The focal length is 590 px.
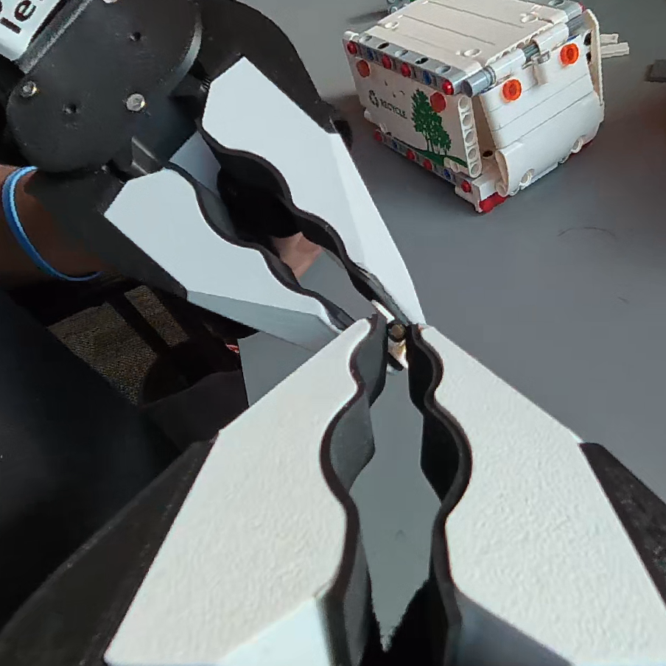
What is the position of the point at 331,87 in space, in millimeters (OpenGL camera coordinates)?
(3, 153, -399)

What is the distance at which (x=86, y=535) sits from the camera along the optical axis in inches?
9.69

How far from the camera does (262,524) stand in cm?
8.0

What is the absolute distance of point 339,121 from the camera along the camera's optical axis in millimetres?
204

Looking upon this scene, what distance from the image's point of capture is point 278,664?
0.064 metres

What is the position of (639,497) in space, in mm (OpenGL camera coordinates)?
(44, -24, -78)

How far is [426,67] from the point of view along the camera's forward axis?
0.874 feet

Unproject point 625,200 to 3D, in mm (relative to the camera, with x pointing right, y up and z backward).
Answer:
(139, 61, -271)

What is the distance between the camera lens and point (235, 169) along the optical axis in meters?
0.190

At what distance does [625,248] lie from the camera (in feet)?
0.833

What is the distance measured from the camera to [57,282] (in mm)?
398

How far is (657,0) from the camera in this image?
36.5 centimetres
